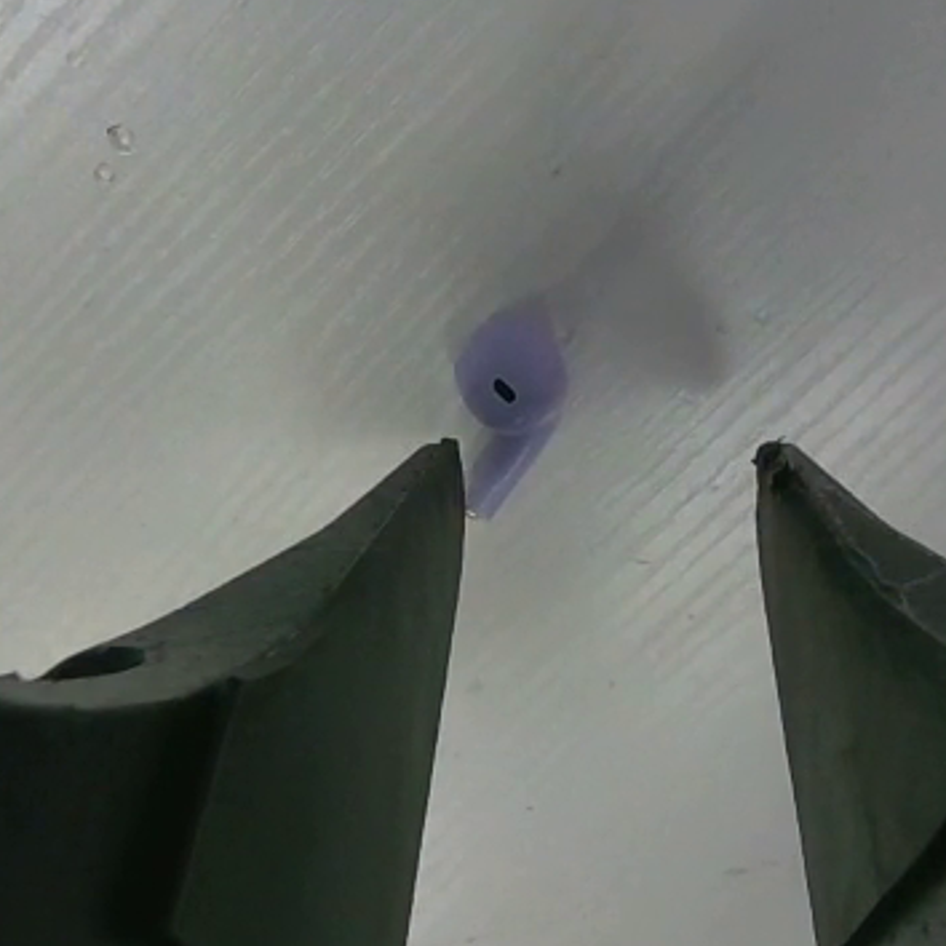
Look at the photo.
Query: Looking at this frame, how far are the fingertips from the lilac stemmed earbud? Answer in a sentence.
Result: The gap from the gripper tips to the lilac stemmed earbud is around 2.0 cm.
